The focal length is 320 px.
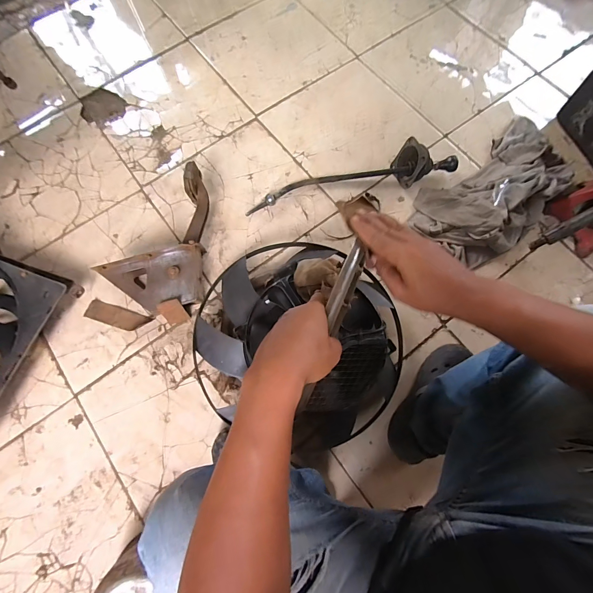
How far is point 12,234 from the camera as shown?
0.833m

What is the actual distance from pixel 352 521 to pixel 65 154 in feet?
3.649

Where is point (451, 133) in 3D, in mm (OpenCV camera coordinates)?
(454, -475, 924)

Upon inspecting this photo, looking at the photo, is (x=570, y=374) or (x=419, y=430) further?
(x=419, y=430)

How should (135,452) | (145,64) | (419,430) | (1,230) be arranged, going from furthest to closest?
(145,64)
(1,230)
(135,452)
(419,430)

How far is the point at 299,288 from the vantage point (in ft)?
2.264

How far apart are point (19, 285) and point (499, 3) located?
162.2 cm

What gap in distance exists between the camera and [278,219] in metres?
0.859

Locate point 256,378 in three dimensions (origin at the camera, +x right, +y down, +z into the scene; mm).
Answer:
(-34, 70, 269)

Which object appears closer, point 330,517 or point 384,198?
point 330,517

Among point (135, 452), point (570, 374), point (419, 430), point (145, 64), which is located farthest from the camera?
point (145, 64)

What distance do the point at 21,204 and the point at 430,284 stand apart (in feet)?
3.441

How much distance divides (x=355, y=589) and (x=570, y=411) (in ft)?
0.963

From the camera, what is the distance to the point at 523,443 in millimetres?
372

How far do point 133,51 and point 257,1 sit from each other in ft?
1.403

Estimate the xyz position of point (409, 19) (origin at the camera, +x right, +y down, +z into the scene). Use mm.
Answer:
(358, -881, 1005)

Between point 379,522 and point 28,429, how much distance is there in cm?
76.8

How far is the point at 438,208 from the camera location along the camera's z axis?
83.6 cm

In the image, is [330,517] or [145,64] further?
[145,64]

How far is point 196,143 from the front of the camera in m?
0.914

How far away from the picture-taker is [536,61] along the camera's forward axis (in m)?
0.985

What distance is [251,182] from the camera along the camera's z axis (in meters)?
0.884

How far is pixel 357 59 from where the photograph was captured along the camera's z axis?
3.221 ft
